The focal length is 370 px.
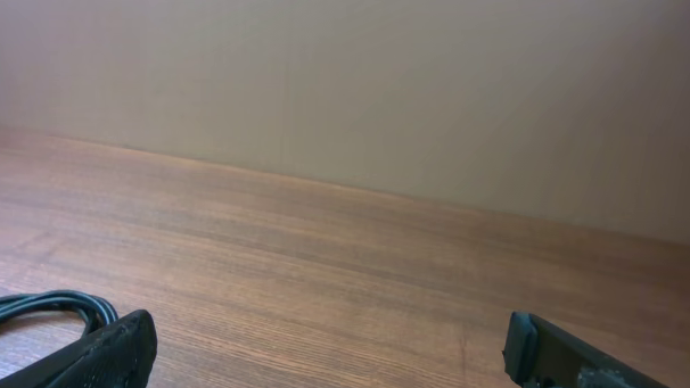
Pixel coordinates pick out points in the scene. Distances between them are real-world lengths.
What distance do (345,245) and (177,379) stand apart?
0.245m

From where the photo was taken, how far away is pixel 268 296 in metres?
0.373

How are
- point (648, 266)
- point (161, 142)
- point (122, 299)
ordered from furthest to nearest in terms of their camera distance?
1. point (161, 142)
2. point (648, 266)
3. point (122, 299)

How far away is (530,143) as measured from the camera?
568mm

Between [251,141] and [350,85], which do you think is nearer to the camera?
[350,85]

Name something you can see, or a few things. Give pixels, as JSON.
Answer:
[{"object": "cables", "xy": [32, 306]}]

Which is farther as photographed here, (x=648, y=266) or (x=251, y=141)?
(x=251, y=141)

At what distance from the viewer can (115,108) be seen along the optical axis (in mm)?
670

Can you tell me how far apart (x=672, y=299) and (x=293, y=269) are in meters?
0.448

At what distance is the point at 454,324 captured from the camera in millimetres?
366

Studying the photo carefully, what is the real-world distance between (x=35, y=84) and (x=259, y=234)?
580 mm

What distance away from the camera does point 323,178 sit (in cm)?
65.0

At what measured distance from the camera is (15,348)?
28.5cm

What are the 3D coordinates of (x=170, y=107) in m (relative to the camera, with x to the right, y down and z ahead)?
(-0.312, -0.154, 0.649)

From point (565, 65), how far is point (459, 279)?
0.341 m

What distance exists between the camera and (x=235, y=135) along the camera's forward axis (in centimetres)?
64.8

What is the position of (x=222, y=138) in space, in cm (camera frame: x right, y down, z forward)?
(-21.9, -10.0, 65.5)

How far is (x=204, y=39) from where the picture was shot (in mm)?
591
